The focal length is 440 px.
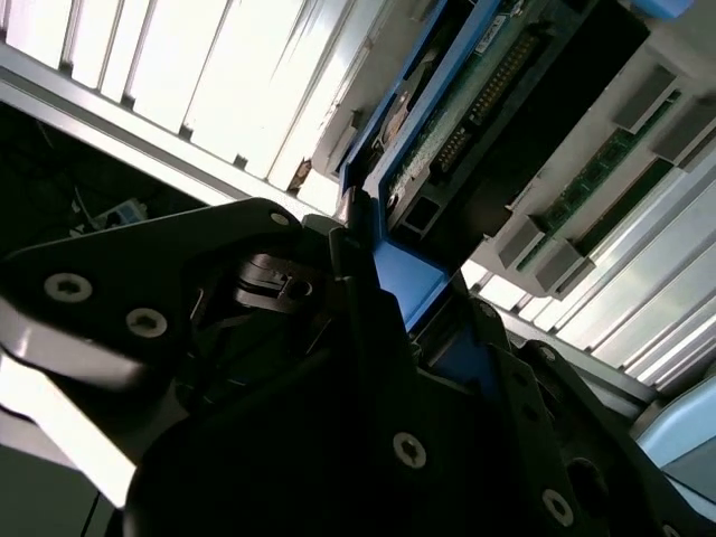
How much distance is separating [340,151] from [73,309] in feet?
0.76

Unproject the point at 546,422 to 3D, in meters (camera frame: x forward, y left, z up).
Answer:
(0.086, -0.037, -0.031)

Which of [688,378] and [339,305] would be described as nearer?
[339,305]

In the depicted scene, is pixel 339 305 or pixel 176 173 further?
pixel 176 173

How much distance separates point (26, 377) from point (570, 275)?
0.32 m

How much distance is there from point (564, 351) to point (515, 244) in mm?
133

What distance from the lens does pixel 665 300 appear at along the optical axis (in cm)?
34.8

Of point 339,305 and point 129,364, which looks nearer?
point 129,364

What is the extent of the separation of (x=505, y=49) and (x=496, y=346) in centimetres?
7.3

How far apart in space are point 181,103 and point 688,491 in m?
0.54

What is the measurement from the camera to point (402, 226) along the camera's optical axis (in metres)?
0.12

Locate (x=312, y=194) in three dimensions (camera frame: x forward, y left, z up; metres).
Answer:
(0.313, 0.031, 0.051)

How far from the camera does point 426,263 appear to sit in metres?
0.12

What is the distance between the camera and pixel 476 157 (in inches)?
4.49

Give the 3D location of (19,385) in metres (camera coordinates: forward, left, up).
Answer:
(0.067, 0.051, -0.018)

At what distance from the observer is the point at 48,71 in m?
0.28

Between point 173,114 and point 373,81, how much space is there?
5.21 inches

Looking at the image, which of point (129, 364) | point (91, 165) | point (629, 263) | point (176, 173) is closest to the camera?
point (129, 364)

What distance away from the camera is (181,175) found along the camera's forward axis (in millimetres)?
307

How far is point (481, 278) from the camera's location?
0.34 meters

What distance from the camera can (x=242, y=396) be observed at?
70 millimetres

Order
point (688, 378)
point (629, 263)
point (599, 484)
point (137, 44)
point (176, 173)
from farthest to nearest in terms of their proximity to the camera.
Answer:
point (688, 378) > point (629, 263) > point (176, 173) > point (137, 44) > point (599, 484)

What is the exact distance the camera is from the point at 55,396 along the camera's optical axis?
0.209 feet
